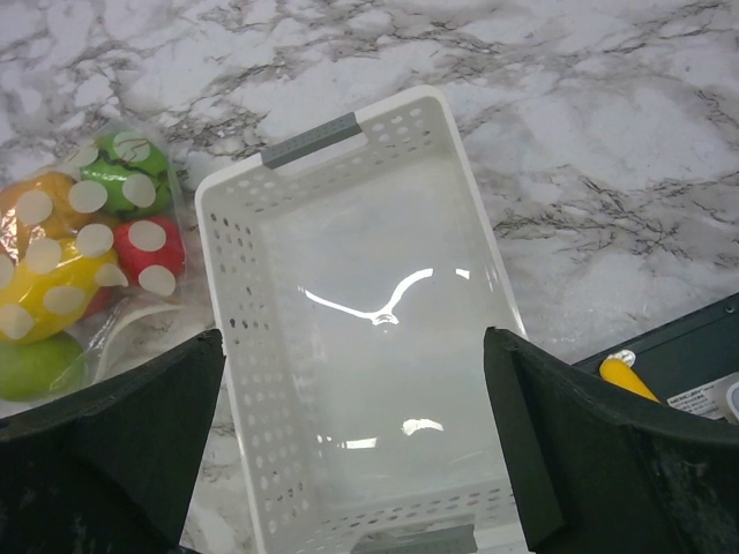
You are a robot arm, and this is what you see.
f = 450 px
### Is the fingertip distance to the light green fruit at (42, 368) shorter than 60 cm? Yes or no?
yes

